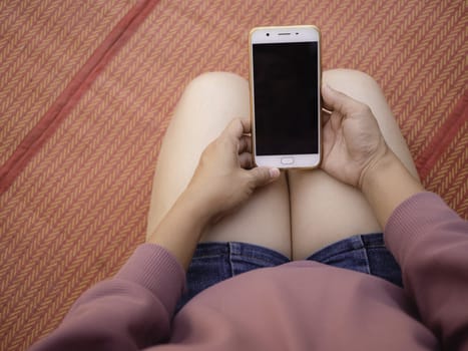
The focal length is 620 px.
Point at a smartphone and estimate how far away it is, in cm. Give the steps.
Position in the image: (286, 96)
Edges: (284, 26), (287, 167)
Size in the image = √((287 - 284)² + (167 - 26)²) = 141 px
True size ≈ 17.0 cm
Distance from the camera = focal length × true size / size in the image = 620 × 17.0 / 141 = 74.8 cm
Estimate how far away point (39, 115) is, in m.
0.975
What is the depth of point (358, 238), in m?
0.681
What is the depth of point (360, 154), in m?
0.702
